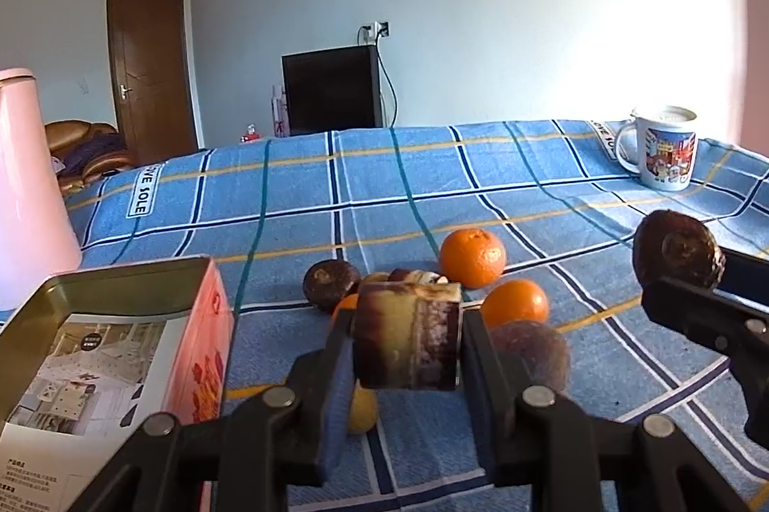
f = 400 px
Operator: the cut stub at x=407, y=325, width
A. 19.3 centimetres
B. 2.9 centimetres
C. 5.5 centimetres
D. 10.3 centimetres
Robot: B
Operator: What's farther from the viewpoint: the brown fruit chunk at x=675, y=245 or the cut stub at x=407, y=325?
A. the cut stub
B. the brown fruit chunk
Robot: B
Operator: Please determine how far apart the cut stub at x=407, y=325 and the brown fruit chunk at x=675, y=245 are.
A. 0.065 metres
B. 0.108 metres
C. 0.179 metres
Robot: B
